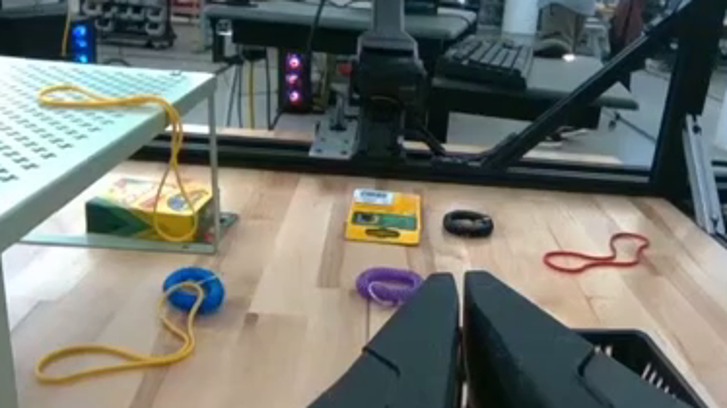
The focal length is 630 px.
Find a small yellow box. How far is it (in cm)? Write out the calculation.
Position in the image: (383, 218)
Opposite edges: (349, 213), (421, 220)
Size in pixels = sqrt((421 - 349)^2 + (220 - 213)^2) = 72 px
Actual size ≈ 7.3 cm
Depth = focal length * actual size / size in pixels = 630 * 7.3 / 72 = 63.9 cm
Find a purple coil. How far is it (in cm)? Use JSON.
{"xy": [387, 286], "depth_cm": 50.8}
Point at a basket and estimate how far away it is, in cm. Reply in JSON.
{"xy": [642, 354], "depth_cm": 36.0}
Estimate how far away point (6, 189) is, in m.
0.233
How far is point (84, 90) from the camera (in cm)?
40.2
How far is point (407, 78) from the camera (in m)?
0.730
